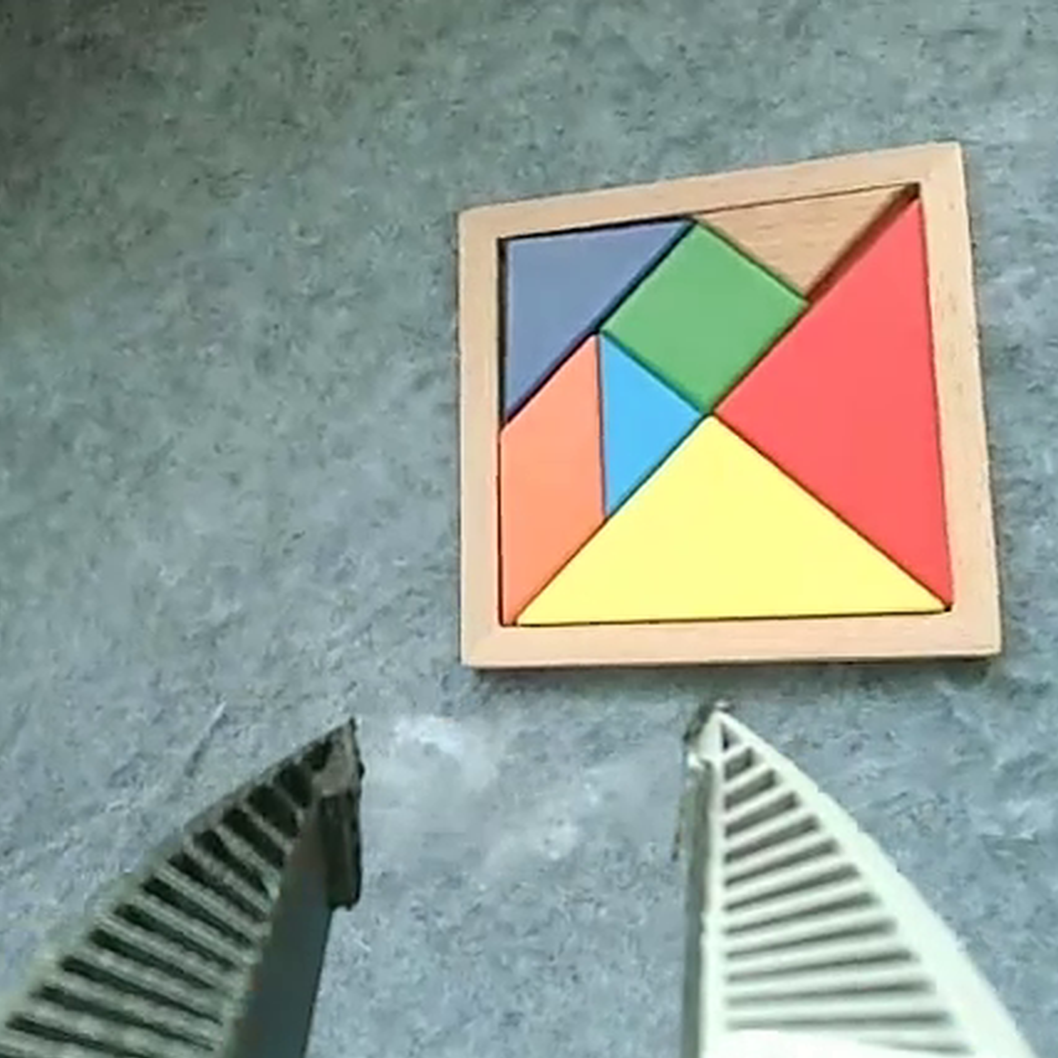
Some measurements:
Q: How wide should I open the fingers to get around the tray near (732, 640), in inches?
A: 5 inches
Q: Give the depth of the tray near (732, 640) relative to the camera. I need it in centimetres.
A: 26 centimetres
